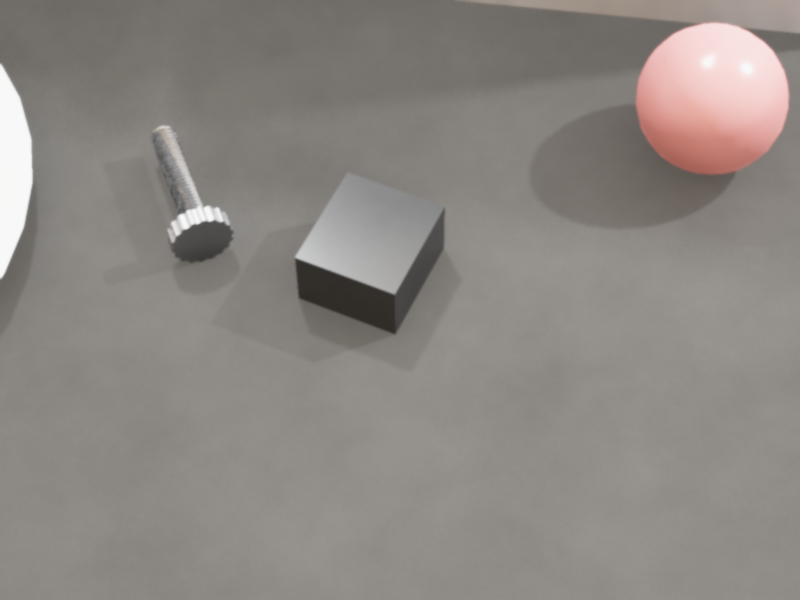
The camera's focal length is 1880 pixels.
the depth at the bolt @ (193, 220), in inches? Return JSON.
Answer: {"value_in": 26.9}
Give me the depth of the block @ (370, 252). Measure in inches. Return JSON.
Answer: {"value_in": 26.5}
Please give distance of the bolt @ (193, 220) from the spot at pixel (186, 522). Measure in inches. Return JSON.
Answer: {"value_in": 4.5}
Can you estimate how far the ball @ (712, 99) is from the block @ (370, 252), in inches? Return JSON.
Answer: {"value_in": 5.4}
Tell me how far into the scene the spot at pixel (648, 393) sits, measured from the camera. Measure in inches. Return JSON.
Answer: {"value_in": 26.3}
